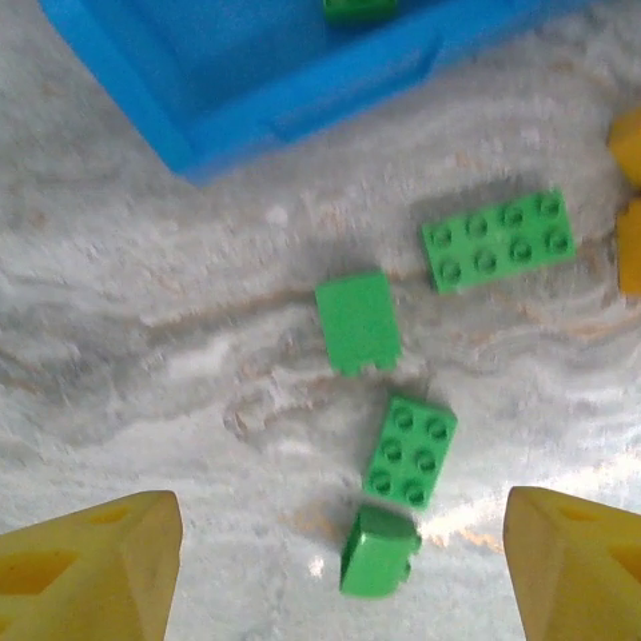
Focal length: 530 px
For the dark green plastic lego brick located at 490,243, the width is 3.1 cm.
The span of the dark green plastic lego brick located at 490,243 along its longest direction is 6.3 cm.
